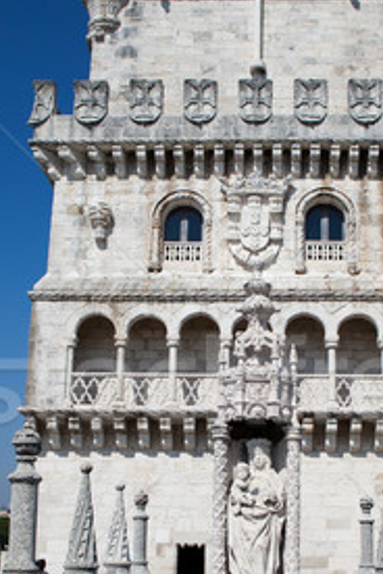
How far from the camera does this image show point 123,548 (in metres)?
16.1

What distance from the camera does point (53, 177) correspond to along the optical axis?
93.0 ft

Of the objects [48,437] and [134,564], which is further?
[48,437]

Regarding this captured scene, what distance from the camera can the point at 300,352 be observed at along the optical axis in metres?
26.4

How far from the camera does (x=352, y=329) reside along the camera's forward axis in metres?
26.7

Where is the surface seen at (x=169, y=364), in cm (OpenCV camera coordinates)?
(-68, 246, 2583)

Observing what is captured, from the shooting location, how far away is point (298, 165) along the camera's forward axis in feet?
89.6

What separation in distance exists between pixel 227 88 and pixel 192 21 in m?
3.12

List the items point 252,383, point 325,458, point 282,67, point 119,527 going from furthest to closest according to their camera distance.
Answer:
point 282,67 > point 325,458 > point 119,527 > point 252,383

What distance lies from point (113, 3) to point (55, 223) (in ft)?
29.3

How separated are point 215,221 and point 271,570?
18.3 m

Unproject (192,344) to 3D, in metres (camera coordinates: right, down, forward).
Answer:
(0.04, 1.89, 26.99)

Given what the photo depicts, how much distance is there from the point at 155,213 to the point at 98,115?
381cm

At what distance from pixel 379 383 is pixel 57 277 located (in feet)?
35.6

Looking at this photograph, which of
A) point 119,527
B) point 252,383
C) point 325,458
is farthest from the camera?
point 325,458

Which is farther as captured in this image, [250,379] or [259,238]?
[259,238]

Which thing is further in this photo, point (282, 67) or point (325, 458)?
point (282, 67)

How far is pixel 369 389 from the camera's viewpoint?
82.3ft

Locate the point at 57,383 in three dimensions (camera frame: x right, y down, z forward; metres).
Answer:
(-4.20, 3.06, 26.00)

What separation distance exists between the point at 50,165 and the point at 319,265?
31.1ft

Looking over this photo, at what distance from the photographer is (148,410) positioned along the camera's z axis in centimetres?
2467

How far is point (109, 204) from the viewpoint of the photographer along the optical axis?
27.7 metres

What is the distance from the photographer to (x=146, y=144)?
27463 mm
